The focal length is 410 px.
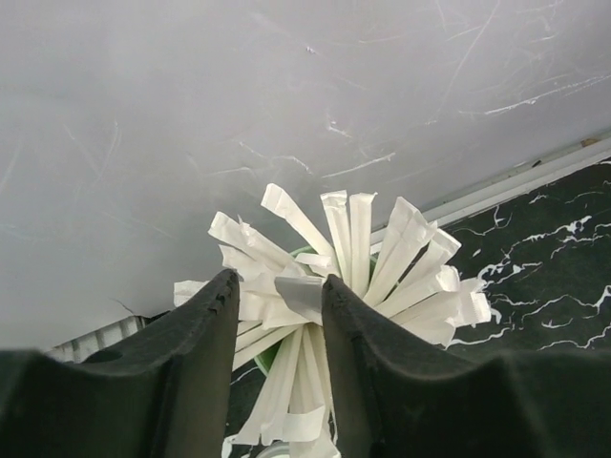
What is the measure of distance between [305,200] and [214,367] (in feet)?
0.80

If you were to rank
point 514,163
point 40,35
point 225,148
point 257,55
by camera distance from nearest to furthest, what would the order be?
point 40,35 < point 257,55 < point 225,148 < point 514,163

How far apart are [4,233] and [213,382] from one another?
0.19m

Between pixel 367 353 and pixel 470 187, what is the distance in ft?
1.35

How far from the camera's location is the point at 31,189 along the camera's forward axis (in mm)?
193

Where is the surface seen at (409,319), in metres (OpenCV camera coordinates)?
(0.057, 0.050, 0.231)

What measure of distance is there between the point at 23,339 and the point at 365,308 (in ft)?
1.32

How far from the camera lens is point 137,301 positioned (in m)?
0.40

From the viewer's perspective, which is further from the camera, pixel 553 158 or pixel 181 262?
pixel 553 158

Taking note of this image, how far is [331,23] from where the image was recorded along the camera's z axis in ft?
0.57

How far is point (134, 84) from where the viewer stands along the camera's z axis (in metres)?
0.16

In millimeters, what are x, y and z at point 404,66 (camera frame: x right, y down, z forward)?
(52, -86, 221)

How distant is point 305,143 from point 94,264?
0.18 meters

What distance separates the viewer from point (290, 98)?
20.9 centimetres

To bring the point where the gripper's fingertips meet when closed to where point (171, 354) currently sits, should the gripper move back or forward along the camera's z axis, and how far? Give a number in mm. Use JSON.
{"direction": "back", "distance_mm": 73}

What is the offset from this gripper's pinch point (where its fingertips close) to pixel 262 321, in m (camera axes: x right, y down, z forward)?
(-0.014, 0.032, 0.077)

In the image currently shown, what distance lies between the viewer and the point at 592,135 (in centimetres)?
45.6

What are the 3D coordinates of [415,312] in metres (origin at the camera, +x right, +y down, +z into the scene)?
(0.060, 0.046, 0.228)

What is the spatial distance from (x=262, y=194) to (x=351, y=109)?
8.8 cm

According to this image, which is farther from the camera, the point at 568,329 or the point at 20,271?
the point at 568,329

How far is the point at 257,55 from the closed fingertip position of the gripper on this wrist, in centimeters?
9.7

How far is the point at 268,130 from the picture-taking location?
22.7 cm

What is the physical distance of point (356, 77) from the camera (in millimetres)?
214

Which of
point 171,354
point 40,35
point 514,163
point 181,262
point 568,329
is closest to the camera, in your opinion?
point 171,354

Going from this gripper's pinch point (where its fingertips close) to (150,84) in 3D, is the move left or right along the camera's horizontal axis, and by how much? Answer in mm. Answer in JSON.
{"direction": "left", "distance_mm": 53}

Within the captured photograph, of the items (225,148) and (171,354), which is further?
(225,148)

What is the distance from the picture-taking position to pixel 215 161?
9.21 inches
